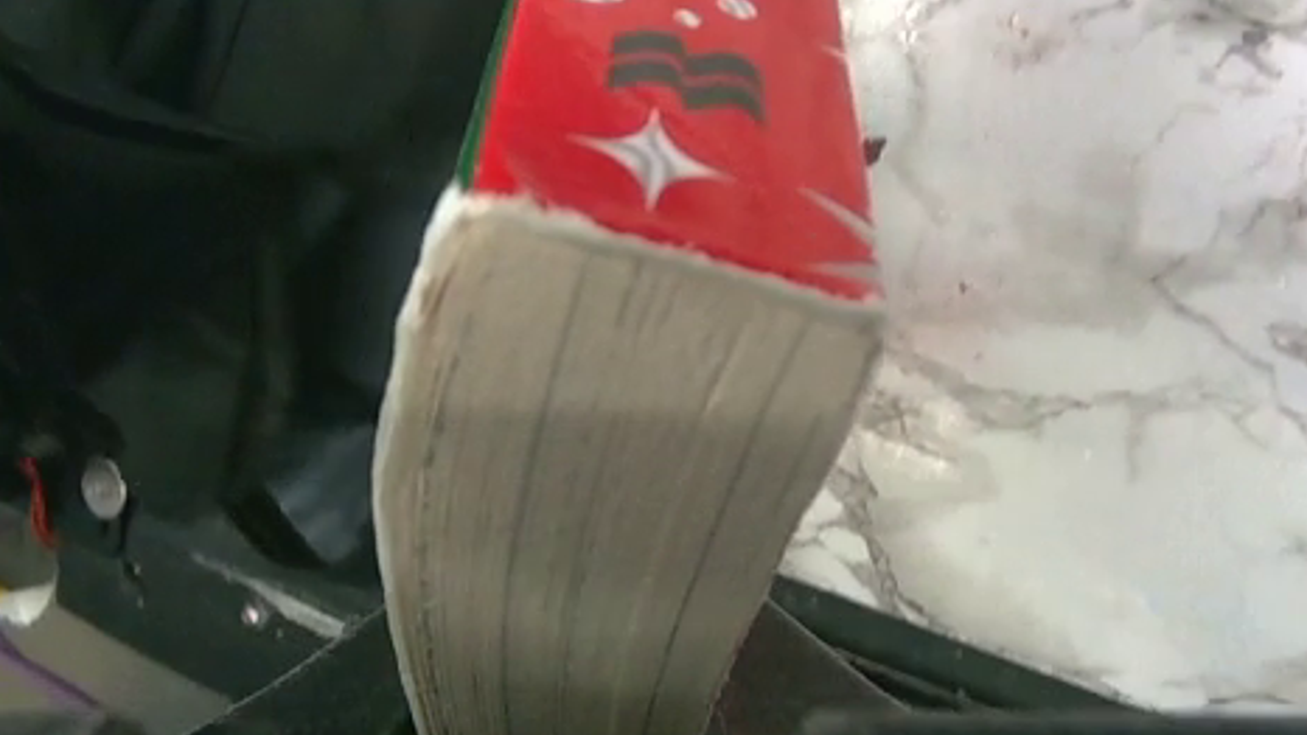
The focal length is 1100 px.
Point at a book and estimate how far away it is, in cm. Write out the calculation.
Location: (640, 338)
Edges: (454, 183), (882, 320)
Span in the image = √((882 − 454)² + (320 − 183)²) = 449 px
Real span ≈ 2.3 cm
Depth = focal length × real span ÷ span in the image = 1100 × 2.3 ÷ 449 = 5.6 cm
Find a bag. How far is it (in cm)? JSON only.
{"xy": [197, 60], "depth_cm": 37.6}
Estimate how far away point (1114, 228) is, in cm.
30.5
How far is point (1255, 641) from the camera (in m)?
0.303
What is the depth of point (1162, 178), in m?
0.298
